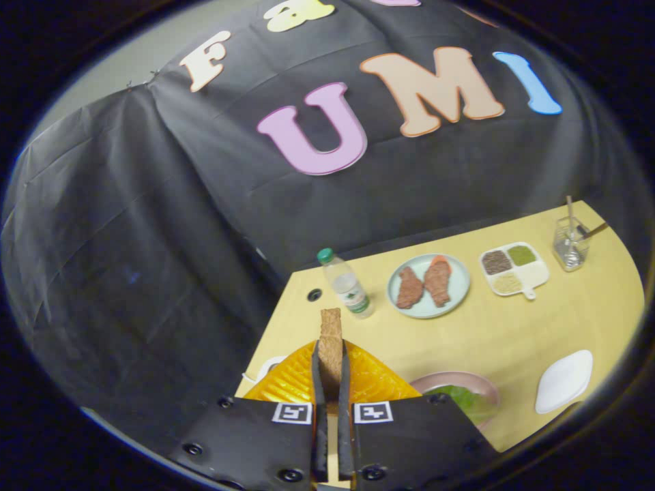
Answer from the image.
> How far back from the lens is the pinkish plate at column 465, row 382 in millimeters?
approximately 244 millimeters
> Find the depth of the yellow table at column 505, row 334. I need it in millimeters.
approximately 293 millimeters
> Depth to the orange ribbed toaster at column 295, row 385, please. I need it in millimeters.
approximately 85 millimeters
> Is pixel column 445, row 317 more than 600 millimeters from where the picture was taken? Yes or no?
no
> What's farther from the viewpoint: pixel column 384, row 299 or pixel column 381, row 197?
pixel column 381, row 197
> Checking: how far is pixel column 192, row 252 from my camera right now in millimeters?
approximately 667 millimeters
